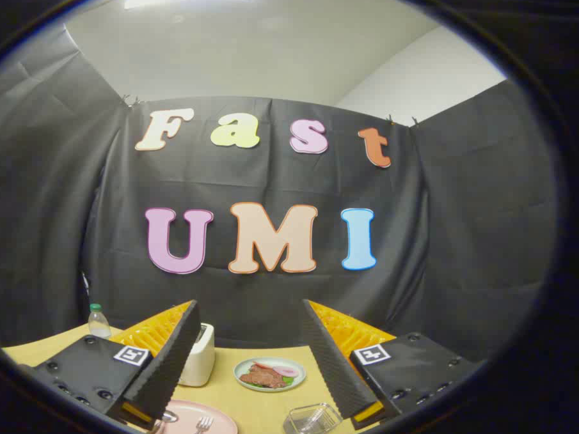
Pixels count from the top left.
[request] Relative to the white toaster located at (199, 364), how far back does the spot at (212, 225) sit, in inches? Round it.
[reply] That's about 19 inches.
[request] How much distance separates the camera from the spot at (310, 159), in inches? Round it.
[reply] I'd estimate 38 inches.
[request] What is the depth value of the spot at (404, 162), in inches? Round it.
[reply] It's roughly 40 inches from the lens.
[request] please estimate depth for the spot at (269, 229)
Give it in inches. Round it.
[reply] Roughly 33 inches from the viewpoint.
